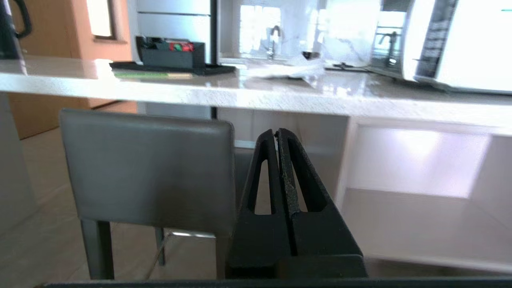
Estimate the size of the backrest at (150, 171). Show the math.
Real size: about 36.1 cm
Edge pixels: (68, 165), (233, 178)
Size in pixels = sqrt((233 - 68)^2 + (178 - 165)^2) = 166 px
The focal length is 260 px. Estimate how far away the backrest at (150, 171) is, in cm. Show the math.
Depth = focal length * real size / size in pixels = 260 * 36.1 / 166 = 56.5 cm
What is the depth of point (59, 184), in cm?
172.3
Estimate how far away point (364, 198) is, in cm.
89.3
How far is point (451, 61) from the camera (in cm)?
56.3
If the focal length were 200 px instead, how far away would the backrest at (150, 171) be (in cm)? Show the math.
Depth = focal length * real size / size in pixels = 200 * 36.1 / 166 = 43.5 cm
